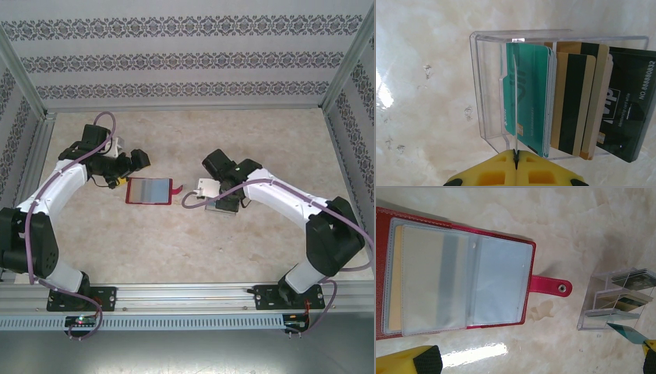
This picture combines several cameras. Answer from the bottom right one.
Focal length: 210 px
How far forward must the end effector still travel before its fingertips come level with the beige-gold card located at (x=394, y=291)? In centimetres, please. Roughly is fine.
approximately 8 centimetres
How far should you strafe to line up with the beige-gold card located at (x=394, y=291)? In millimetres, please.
left 120 millimetres
